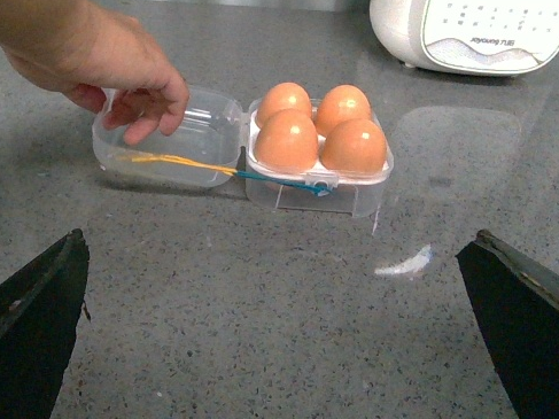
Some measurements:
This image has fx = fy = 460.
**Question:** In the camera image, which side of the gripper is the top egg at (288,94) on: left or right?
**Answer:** right

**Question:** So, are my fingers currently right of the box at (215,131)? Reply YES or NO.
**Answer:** YES

